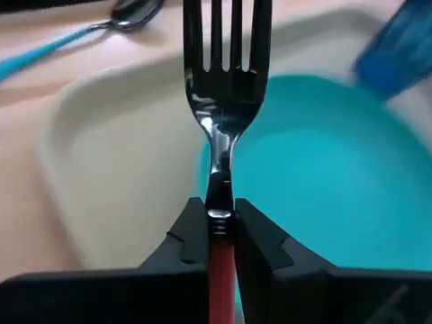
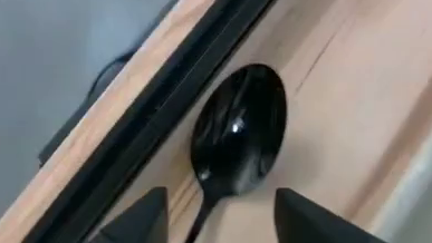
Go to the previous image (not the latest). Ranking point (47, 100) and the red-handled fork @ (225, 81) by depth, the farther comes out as point (47, 100).
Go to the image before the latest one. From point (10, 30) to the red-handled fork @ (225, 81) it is 24.1 cm.
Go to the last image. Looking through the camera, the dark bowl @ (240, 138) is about 16.3 cm away.
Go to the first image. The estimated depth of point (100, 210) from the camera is 20.8 cm.
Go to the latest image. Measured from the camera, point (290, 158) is 17.7 cm away.
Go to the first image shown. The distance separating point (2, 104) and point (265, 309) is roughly 24.7 cm.
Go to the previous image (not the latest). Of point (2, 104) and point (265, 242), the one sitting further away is point (2, 104).
